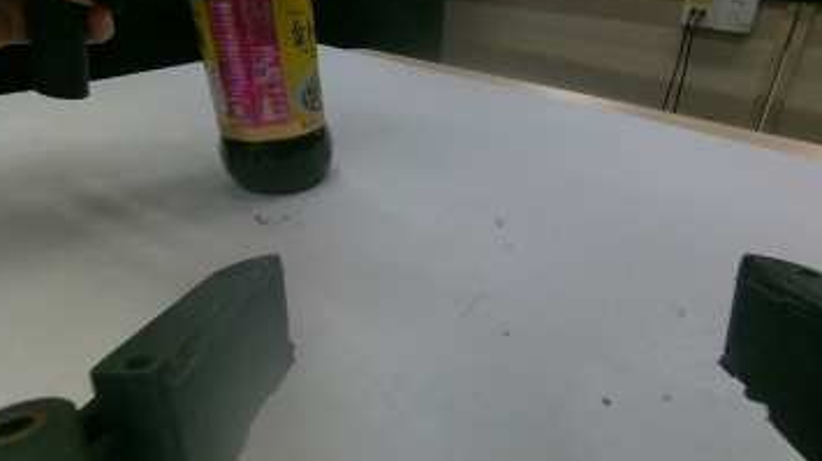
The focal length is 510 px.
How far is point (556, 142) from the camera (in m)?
0.380
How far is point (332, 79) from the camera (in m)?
0.519
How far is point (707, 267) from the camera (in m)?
0.245
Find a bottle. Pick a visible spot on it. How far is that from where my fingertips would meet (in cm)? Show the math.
Where the fingertips would meet: at (502, 272), depth ~ 11.2 cm
Bottle: at (267, 70), depth ~ 26.5 cm
Forward = object depth - fingertip depth = 26.5 - 11.2 = 15.3 cm
Right of the fingertips ~ -11.2 cm
Down from the fingertips ~ -9.7 cm
Distance = sqrt(forward**2 + right**2 + down**2) = sqrt(15.3**2 + (-11.2)**2 + (-9.7)**2) = 21.3 cm
